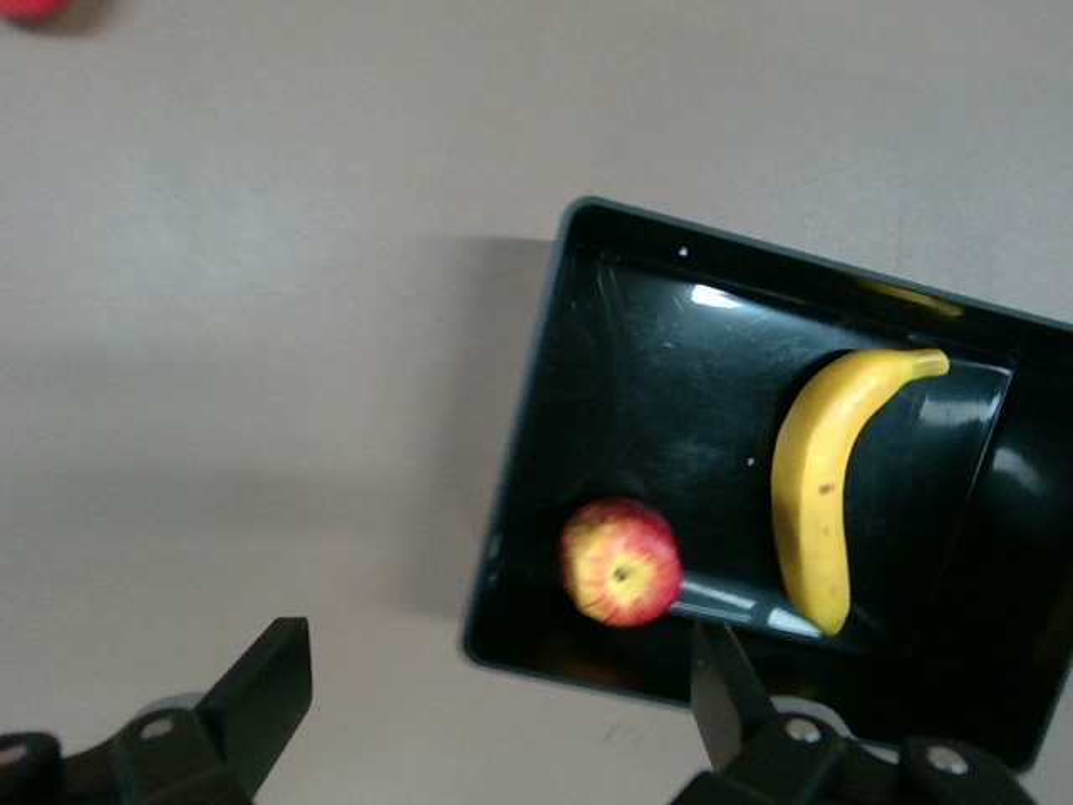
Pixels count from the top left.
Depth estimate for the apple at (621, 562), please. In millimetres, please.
361 mm

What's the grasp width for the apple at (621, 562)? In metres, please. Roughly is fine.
0.07 m

